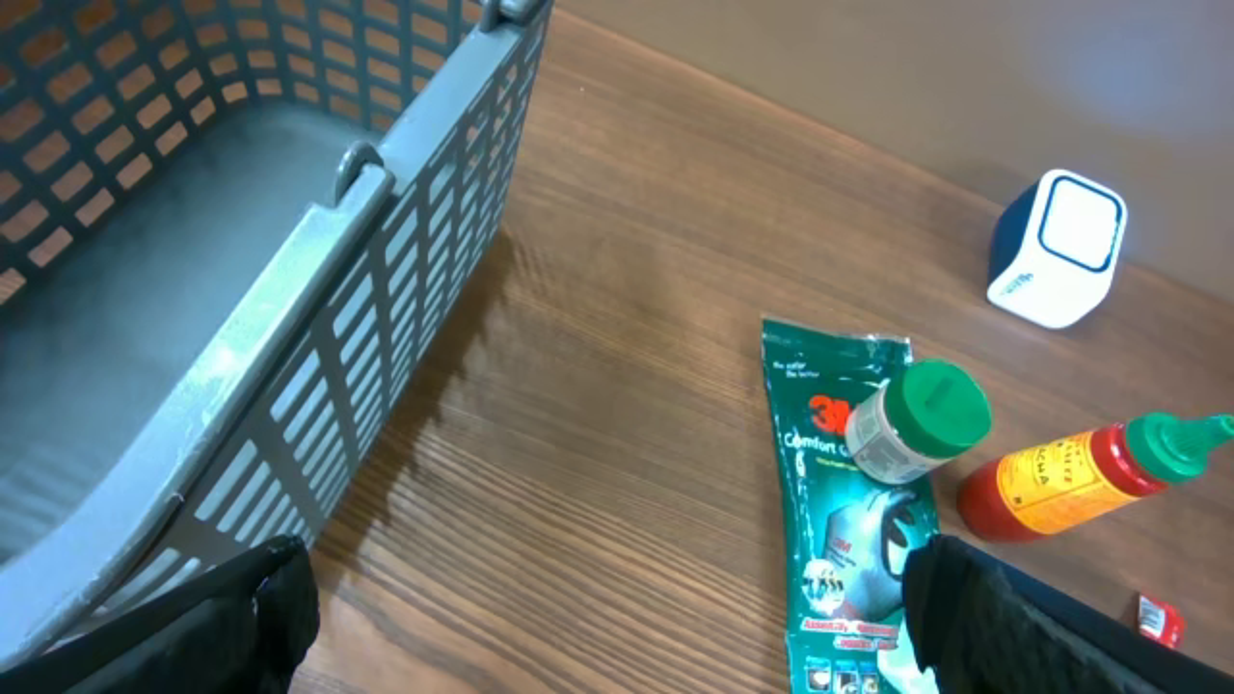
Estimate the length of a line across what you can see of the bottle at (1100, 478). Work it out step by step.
Physical size ≈ 5.1 cm
Edges: (1087, 433), (1110, 510)
Size in pixels = √((1110 - 1087)² + (510 - 433)²) = 80 px
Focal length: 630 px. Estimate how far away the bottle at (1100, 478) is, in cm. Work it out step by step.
Depth = focal length · physical size / size in pixels = 630 · 5.1 / 80 = 40.2 cm
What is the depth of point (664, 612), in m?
0.405
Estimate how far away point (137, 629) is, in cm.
6.5
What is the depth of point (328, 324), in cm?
21.6
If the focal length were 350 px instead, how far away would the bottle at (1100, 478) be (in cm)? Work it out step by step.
Depth = focal length · physical size / size in pixels = 350 · 5.1 / 80 = 22.3 cm
